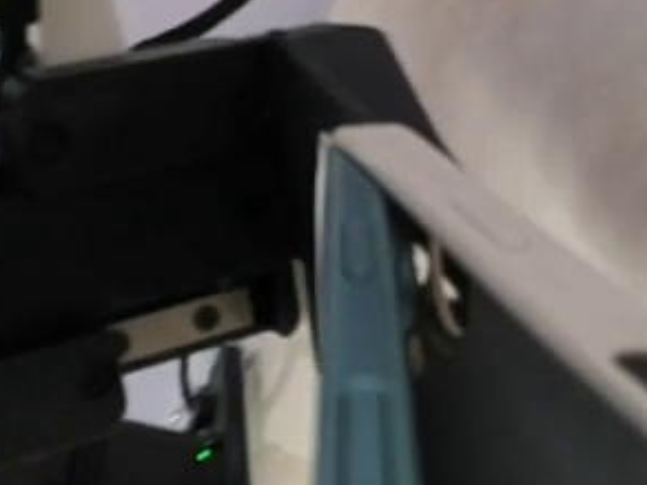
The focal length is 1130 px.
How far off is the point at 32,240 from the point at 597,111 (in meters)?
0.139

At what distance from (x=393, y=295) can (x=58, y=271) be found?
0.345 feet

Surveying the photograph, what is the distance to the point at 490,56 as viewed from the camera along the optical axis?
34.8 centimetres

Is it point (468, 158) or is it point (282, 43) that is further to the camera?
point (468, 158)

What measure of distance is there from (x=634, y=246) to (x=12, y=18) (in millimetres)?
134

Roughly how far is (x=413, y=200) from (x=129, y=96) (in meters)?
0.084

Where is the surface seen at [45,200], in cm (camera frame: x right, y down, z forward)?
(-4.9, -0.7, 19.8)

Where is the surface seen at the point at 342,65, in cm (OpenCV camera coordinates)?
(0.3, -3.1, 19.5)

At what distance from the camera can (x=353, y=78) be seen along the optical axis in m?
0.191

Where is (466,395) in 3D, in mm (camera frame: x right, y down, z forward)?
(13, 14, 101)

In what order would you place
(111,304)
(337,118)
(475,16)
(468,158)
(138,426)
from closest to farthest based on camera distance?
1. (337,118)
2. (111,304)
3. (468,158)
4. (475,16)
5. (138,426)

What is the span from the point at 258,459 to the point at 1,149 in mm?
340

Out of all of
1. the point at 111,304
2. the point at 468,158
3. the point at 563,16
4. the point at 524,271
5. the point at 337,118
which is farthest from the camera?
the point at 468,158

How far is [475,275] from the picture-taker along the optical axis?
10.5cm

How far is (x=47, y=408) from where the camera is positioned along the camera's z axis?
0.651ft

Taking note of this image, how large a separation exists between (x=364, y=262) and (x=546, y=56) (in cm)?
19.9

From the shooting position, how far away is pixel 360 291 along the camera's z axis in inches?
4.46

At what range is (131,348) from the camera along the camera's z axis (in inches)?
8.57

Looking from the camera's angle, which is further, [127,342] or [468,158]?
[468,158]

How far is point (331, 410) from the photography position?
90 millimetres

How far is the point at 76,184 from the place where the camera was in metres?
0.197

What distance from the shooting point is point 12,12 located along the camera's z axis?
0.672 feet

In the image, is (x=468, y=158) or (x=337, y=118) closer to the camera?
(x=337, y=118)
